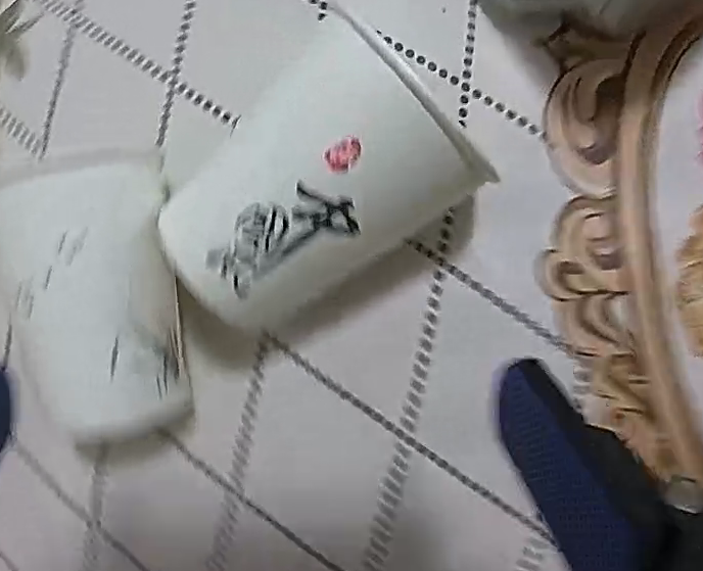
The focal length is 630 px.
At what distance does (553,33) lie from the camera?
22.6 centimetres

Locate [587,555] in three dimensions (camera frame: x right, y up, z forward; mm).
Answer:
(38, -43, 88)

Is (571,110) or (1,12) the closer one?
(571,110)

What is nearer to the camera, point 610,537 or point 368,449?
point 610,537

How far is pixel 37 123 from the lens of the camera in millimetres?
260

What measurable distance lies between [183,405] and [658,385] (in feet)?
0.593

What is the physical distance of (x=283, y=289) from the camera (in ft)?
0.653

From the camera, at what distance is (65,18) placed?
258mm

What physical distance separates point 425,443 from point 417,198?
0.099 m

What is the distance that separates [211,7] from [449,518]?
232mm

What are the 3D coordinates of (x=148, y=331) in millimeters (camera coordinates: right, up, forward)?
(-72, -18, 217)

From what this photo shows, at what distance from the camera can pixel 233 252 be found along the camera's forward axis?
0.192m

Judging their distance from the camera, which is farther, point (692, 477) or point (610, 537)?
point (692, 477)

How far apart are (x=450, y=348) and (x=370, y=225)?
0.226 ft

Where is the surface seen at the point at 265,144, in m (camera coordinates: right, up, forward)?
(-0.025, 0.042, 0.181)

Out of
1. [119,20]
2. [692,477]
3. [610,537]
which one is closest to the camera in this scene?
[610,537]

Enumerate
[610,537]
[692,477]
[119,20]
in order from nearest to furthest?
[610,537]
[692,477]
[119,20]

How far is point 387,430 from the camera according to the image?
23.6 cm

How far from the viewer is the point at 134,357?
0.212 m

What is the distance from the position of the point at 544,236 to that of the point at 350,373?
8.8 cm

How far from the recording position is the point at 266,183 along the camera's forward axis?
18.2 cm

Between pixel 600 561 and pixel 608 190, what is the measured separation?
0.170m

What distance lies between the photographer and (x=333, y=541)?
9.38 inches
